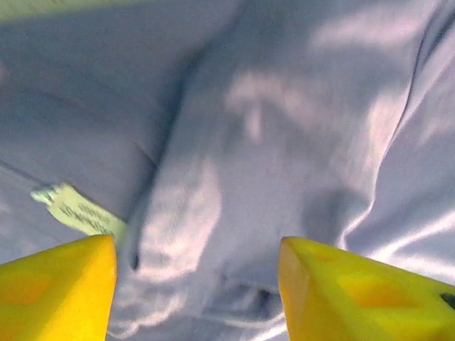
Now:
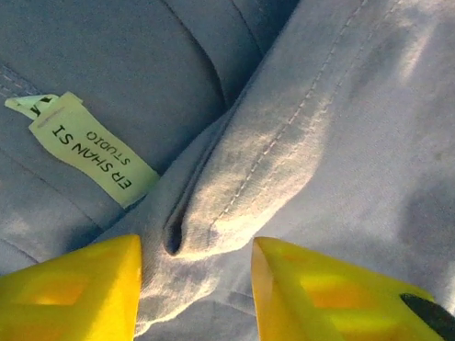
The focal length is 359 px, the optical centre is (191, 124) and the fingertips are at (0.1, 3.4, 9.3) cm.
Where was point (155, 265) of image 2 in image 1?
[127, 281]
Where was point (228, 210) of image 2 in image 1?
[171, 239]
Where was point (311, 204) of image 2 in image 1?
[236, 229]
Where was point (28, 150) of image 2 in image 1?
[49, 223]
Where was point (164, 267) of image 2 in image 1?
[135, 282]
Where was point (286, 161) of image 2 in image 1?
[198, 200]
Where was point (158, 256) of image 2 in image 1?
[128, 274]
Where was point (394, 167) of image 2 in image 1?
[282, 193]
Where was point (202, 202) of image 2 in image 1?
[150, 235]
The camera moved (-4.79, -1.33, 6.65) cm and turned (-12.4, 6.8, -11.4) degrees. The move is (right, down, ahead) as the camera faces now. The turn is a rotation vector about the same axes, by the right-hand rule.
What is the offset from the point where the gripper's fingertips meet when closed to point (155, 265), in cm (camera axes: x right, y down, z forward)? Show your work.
Match in image 1: (127, 281)
Lens distortion: small
Without the rotation = (127, 281) rotated by (12.4, -6.8, 11.4) degrees = (66, 180)
Parallax in x = 66 - 155 = -89 px
Pixels from centre = 66 - 191 = -125 px
Depth = (focal length * move right - pixels from centre * move ahead) / parallax = (359 * (-4.79) - (-125) * 6.65) / (-89) = (-1719.61 - (-831.25)) / (-89) = -888.36 / (-89) = 10.0 cm
Right of the camera = (x - centre x) * depth / focal length = (155 - 191) * 10.0 / 359 = -1.0 cm
Down from the camera = (y - centre y) * depth / focal length = (265 - 124) * 10.0 / 359 = 3.9 cm
From the fingertips = (right, down, depth) - fingertips = (-1.0, 3.9, 10.0) - (0.1, 3.4, 9.3) = (-1.1, 0.5, 0.7) cm
Is that point where the fingertips would close? yes
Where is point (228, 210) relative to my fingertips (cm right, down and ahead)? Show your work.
Match in image 1: (171, 239)
Lens distortion: small
Without the rotation = (171, 239) rotated by (12.4, -6.8, 11.4) degrees = (115, 149)
Parallax in x = 115 - 228 = -113 px
Pixels from centre = 115 - 191 = -76 px
Depth = (focal length * move right - pixels from centre * move ahead) / parallax = (359 * (-4.79) - (-76) * 6.65) / (-113) = (-1719.61 - (-505.4)) / (-113) = -1214.21 / (-113) = 10.7 cm
Right of the camera = (x - centre x) * depth / focal length = (228 - 191) * 10.7 / 359 = 1.1 cm
Down from the camera = (y - centre y) * depth / focal length = (210 - 124) * 10.7 / 359 = 2.6 cm
From the fingertips = (right, down, depth) - fingertips = (1.1, 2.6, 10.7) - (0.1, 3.4, 9.3) = (1.0, -0.8, 1.4) cm
Is that point where the fingertips would close? no
